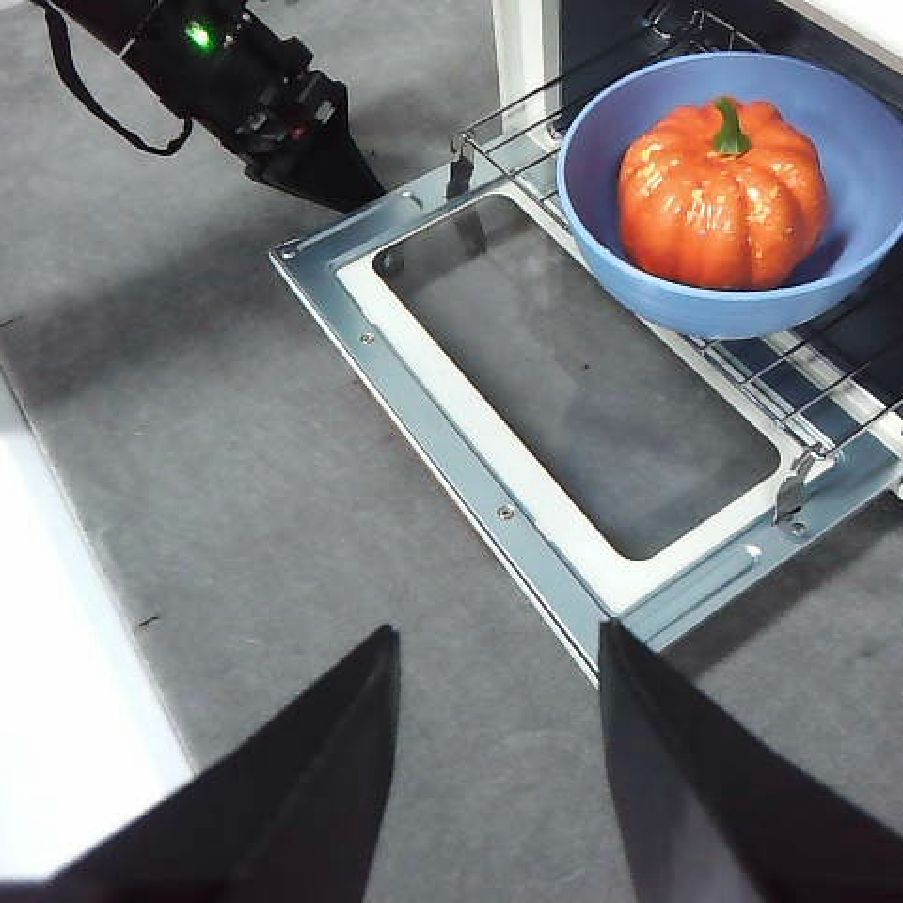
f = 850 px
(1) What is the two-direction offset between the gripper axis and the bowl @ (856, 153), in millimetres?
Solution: Right 148 mm, up 59 mm
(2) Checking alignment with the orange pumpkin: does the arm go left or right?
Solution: Right
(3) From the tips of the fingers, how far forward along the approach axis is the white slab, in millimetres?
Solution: ~236 mm
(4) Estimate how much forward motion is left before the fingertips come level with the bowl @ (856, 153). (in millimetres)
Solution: ~264 mm
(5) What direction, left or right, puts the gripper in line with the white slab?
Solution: Left
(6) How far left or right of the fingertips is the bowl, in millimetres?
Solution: Right 148 mm
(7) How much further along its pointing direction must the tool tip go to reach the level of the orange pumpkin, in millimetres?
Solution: ~225 mm
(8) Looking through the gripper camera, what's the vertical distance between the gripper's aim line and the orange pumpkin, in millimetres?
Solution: Up 46 mm
